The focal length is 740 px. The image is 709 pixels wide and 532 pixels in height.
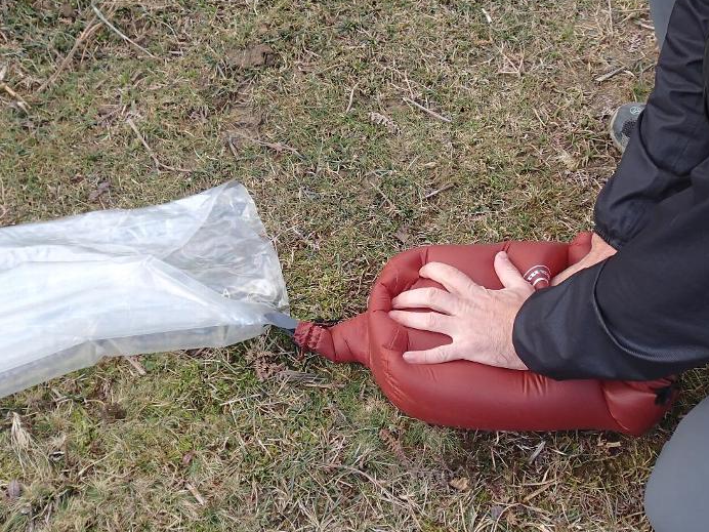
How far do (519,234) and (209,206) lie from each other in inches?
33.5

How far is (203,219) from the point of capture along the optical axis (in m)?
1.93

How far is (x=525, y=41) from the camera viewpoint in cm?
233

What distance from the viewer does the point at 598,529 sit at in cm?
177

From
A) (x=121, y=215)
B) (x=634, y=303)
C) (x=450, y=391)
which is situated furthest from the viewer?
(x=121, y=215)

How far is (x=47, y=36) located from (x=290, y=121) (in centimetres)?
77

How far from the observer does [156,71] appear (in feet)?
7.18

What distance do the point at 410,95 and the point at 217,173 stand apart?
62cm

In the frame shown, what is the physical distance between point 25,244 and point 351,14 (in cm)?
118

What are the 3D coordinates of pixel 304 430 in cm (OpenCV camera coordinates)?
(-12, 40, 181)

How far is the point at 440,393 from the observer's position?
1.60 metres

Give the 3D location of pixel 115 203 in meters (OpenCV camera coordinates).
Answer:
(-0.65, -0.17, 2.02)

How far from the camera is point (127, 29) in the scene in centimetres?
224

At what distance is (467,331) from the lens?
161 cm

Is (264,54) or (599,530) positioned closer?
(599,530)

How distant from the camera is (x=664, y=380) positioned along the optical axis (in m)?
1.58

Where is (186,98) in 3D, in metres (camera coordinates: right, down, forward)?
(-0.48, -0.48, 2.16)

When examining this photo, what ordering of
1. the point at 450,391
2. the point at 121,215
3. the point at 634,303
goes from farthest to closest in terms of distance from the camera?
the point at 121,215 → the point at 450,391 → the point at 634,303

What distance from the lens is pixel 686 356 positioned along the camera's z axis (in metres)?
1.34

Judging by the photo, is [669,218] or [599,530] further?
[599,530]

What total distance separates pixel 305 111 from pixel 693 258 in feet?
4.07

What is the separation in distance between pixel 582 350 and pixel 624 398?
0.23m

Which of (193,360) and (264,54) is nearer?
(193,360)
